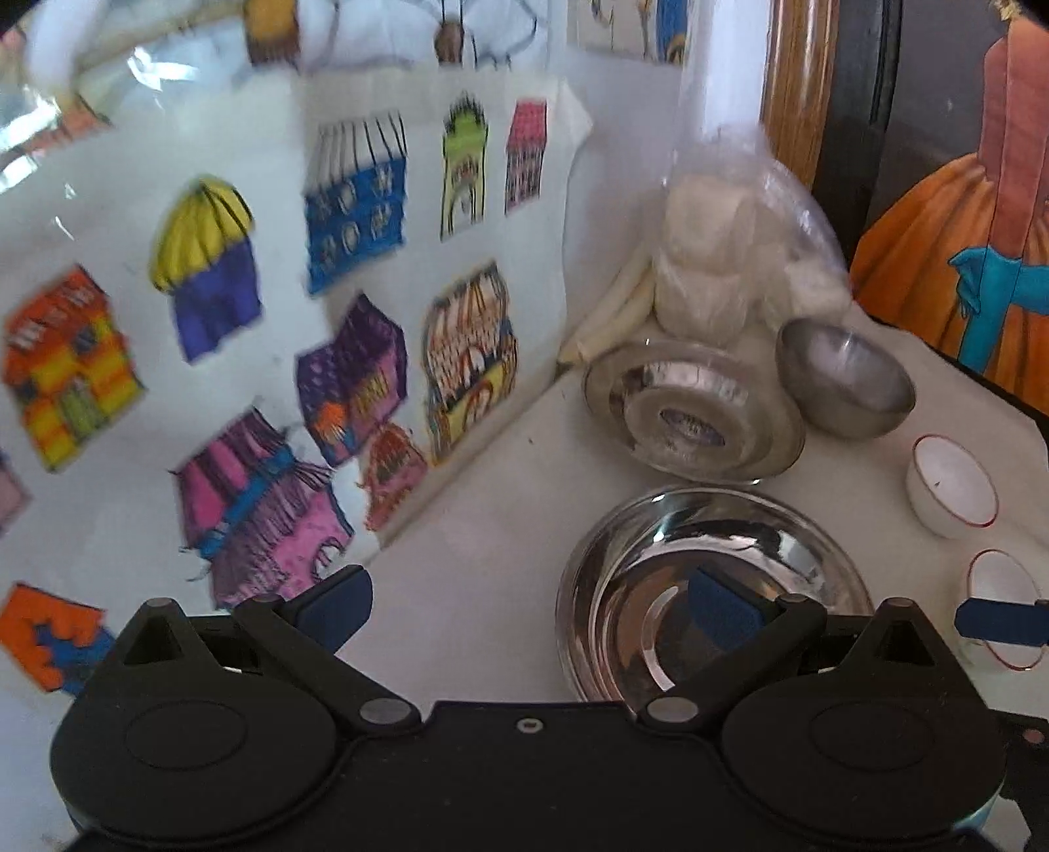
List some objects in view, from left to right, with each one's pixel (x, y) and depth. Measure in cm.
- silver metal dish: [690, 411], 34.3 cm
- clear plastic bag: [740, 238], 32.3 cm
- metal bowl: [845, 385], 34.1 cm

